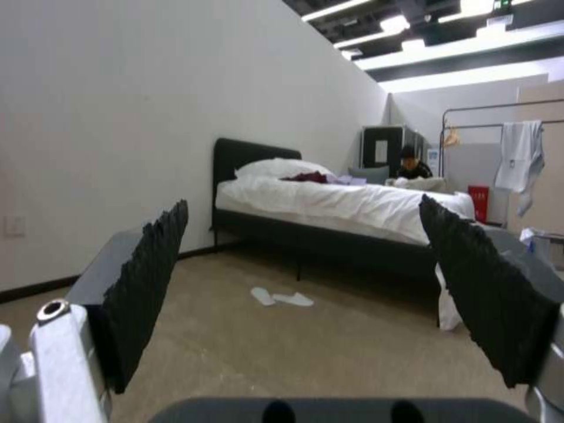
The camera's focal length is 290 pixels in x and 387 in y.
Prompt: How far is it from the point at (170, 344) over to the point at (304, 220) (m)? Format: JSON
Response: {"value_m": 1.08}

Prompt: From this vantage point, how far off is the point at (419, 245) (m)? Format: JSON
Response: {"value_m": 1.58}

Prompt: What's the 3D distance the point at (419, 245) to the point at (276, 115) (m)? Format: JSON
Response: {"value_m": 2.14}

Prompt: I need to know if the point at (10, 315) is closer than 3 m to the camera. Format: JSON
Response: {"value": true}

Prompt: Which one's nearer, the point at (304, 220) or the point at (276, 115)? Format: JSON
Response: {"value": "point at (304, 220)"}

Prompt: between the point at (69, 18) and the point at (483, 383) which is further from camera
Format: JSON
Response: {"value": "point at (69, 18)"}

